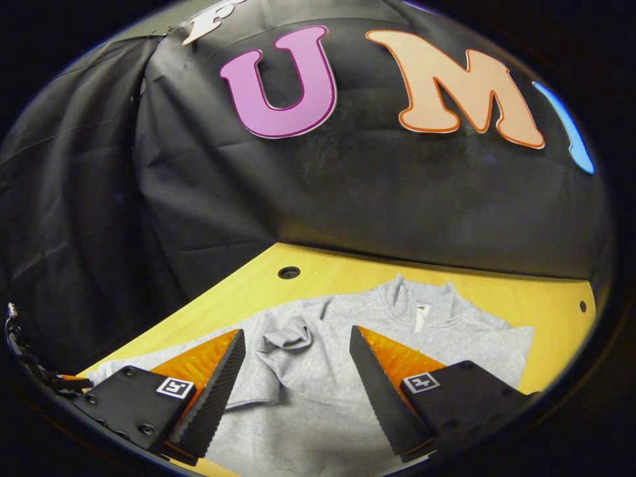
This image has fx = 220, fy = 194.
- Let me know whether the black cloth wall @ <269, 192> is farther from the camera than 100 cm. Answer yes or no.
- no
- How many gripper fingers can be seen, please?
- Two fingers
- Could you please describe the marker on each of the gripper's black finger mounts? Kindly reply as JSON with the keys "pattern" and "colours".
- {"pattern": "square fiducial-style marker", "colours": ["black", "white"]}
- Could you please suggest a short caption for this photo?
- Gripper over a grey sweatshirt
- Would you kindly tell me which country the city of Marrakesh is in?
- Marrakesh is in Morocco.
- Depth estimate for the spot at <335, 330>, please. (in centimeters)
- 30.3 cm
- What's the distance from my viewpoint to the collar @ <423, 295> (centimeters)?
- 34.4 cm
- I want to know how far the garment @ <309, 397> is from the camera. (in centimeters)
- 18.6 cm
